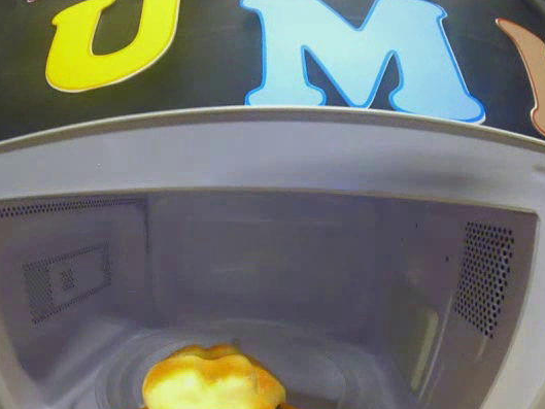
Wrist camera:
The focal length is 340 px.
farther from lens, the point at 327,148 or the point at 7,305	point at 7,305
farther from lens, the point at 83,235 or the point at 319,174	point at 83,235
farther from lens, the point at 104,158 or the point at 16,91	point at 16,91
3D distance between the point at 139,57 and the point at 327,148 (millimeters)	513
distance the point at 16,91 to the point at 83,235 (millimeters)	517
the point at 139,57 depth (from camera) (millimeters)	485
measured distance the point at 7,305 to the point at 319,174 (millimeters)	205
